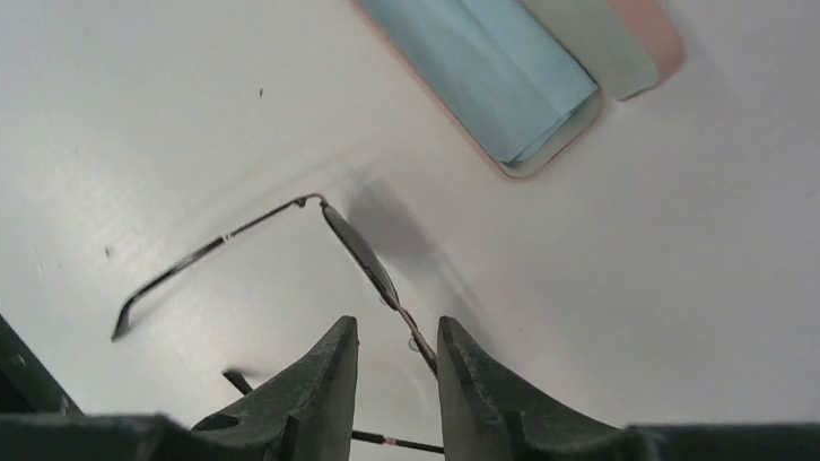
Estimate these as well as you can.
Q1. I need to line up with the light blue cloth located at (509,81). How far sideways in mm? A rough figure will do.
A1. It comes to 60 mm to the right.

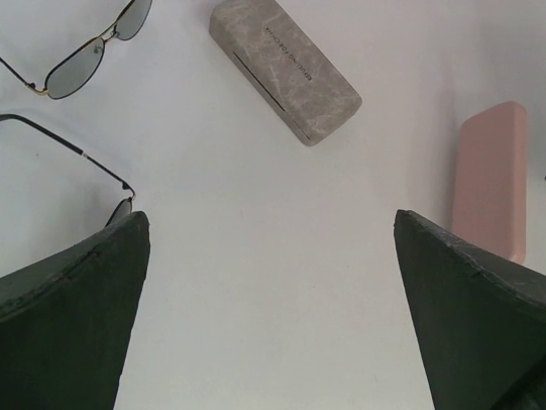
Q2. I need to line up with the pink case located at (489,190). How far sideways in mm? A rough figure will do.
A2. It comes to 194 mm to the right.

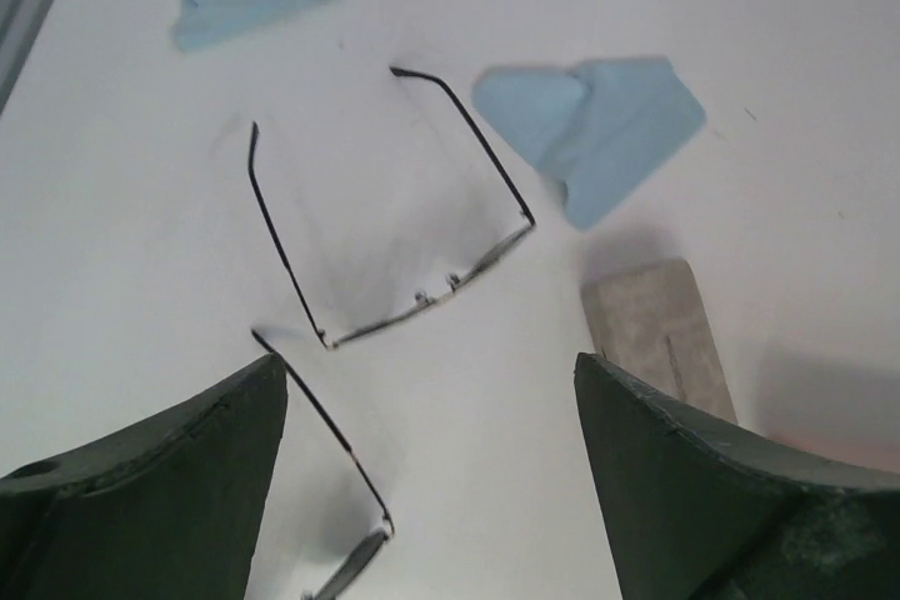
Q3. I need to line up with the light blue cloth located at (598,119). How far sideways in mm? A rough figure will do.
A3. It comes to 115 mm to the right.

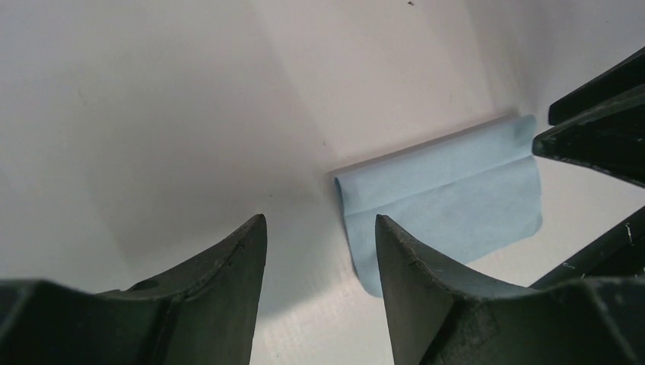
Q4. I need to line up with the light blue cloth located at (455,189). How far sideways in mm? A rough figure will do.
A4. It comes to 79 mm to the right.

